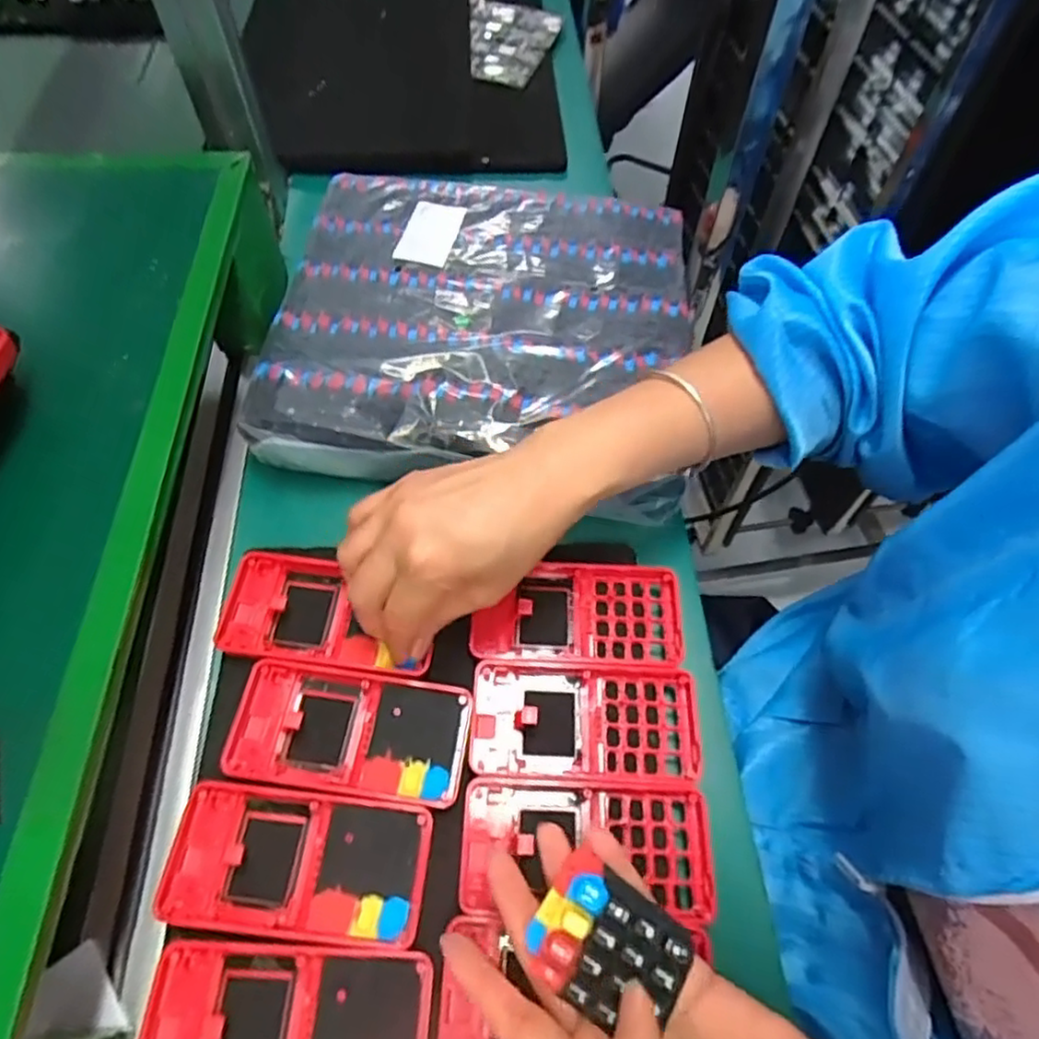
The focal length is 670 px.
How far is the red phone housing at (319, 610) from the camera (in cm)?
39.6
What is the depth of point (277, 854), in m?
0.32
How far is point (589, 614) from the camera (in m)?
0.39
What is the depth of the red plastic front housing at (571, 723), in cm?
36.8
